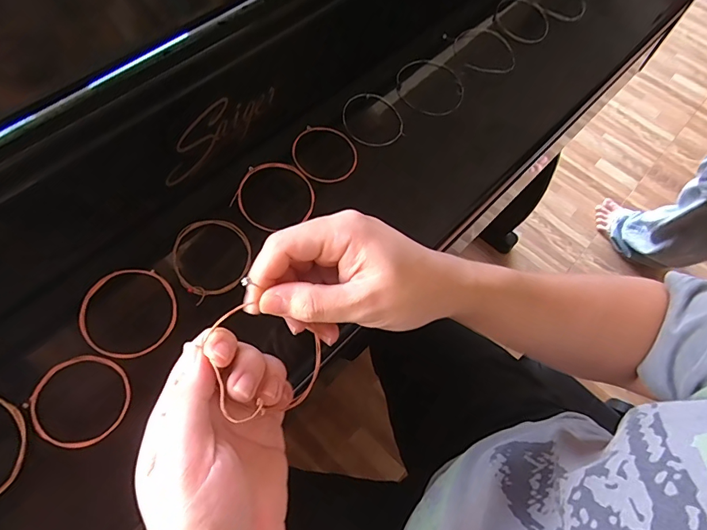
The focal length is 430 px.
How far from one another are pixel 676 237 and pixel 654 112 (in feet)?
2.126

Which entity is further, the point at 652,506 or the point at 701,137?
the point at 701,137

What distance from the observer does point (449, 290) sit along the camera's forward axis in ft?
0.829

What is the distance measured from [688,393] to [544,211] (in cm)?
107.6

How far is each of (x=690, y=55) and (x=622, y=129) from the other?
39.8cm

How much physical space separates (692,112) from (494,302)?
164.3 cm

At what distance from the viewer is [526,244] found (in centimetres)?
122.8

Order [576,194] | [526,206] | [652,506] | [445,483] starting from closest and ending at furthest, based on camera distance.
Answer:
[652,506] < [445,483] < [526,206] < [576,194]

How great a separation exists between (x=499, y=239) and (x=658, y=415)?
97.4 cm

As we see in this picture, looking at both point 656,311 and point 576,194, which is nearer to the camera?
point 656,311

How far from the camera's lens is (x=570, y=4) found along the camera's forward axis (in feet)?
1.804

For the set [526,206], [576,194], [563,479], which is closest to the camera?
[563,479]

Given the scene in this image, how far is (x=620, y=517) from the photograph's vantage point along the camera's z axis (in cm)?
21.7

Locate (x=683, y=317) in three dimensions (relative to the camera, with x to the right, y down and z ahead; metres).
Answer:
(0.232, 0.037, 0.301)

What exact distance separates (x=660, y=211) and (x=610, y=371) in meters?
0.977

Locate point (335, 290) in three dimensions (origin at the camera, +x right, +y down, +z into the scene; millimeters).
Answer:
(-10, 13, 231)

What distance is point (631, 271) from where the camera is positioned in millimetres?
1225

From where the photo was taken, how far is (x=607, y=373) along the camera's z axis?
342 millimetres

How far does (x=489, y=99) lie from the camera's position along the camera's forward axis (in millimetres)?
464

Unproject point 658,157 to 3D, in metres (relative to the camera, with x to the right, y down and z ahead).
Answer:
(0.971, -0.341, 1.362)

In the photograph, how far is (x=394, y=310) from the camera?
23.7cm

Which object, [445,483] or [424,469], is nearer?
[445,483]

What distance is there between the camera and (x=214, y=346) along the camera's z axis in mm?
211
